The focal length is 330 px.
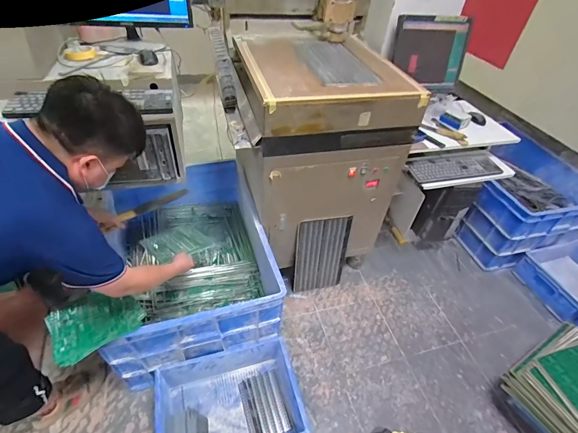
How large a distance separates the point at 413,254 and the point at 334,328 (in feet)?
2.356

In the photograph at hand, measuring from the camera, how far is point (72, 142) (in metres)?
0.697

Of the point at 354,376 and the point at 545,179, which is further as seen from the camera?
the point at 545,179

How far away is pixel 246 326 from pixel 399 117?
0.938 m

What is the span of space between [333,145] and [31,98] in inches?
36.67

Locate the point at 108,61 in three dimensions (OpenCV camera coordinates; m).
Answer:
(-0.614, -0.527, 1.108)

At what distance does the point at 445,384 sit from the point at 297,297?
74.5 centimetres

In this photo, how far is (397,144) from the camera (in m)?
1.243

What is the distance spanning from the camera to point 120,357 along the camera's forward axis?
3.479ft

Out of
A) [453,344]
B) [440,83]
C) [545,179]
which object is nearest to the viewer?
[453,344]

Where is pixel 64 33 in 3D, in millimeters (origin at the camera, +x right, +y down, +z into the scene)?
(-886, -721, 1281)

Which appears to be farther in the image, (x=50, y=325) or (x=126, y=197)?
(x=126, y=197)

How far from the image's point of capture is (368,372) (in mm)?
1403

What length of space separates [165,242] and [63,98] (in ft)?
2.365

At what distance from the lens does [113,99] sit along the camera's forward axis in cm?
70.8

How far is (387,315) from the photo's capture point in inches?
63.51

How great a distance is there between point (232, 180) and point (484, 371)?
4.955 feet

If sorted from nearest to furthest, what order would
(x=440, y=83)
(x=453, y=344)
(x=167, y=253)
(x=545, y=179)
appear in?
(x=167, y=253), (x=453, y=344), (x=440, y=83), (x=545, y=179)

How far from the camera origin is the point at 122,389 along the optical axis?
1293 mm

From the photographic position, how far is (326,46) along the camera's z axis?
1.400m

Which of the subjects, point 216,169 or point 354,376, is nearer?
point 354,376

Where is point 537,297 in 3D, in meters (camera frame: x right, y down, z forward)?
(1.335, 0.435, 1.749)

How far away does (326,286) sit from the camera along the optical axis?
169.0 cm
